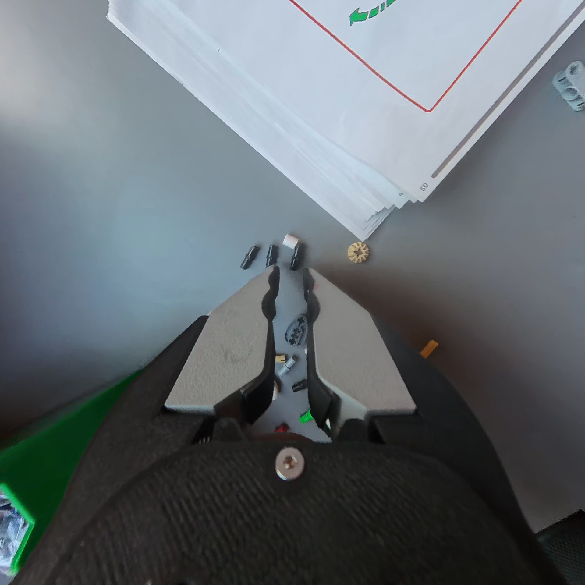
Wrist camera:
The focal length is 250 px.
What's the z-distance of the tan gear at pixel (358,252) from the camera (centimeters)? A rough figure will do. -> About 15 cm
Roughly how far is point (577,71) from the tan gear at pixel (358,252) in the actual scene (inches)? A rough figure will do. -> About 5 in
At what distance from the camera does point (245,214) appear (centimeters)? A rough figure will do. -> About 15 cm
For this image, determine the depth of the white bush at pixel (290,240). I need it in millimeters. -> About 151 mm
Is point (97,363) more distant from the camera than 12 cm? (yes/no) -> Yes
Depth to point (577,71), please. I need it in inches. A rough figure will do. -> About 5 in
